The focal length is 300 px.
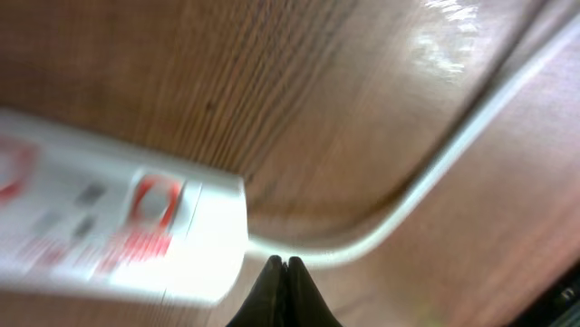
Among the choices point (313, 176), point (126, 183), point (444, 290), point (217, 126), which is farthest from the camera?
point (444, 290)

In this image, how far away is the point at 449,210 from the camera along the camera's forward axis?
0.200 meters

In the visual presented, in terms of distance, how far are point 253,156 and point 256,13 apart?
0.215ft

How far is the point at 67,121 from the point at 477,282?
0.311m

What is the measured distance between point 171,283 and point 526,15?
221 mm

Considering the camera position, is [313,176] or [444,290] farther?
[444,290]

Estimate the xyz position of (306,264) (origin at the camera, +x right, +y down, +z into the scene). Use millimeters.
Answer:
(13, 68, 196)

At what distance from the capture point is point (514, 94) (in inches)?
6.50

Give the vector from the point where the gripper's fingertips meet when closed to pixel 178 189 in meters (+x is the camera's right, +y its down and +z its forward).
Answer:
(-0.046, -0.023, 0.031)

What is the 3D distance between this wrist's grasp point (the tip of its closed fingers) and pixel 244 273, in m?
0.104

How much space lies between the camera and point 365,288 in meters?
0.221

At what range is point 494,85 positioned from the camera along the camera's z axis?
0.160 metres

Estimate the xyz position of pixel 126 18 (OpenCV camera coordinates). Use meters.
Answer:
(-0.062, -0.055, 0.112)

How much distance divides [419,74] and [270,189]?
0.317 feet

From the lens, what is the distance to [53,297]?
0.168 metres

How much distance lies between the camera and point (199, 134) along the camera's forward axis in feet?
0.455

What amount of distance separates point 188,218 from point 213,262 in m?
0.030

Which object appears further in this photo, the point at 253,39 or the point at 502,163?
the point at 502,163

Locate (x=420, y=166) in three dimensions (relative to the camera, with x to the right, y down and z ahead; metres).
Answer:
(0.080, 0.002, 0.176)

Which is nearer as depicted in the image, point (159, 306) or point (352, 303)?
point (159, 306)

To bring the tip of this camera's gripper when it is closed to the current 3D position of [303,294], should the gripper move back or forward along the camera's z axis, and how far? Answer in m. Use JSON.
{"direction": "back", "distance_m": 0.028}

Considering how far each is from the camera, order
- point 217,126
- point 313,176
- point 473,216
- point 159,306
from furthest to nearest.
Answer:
point 473,216 > point 159,306 > point 313,176 > point 217,126

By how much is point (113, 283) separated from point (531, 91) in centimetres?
24.5

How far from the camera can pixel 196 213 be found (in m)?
0.130

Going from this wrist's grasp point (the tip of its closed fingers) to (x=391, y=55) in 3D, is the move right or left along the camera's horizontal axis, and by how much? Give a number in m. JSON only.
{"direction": "right", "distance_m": 0.050}

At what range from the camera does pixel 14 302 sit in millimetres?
164

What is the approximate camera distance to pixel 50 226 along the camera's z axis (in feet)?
0.383
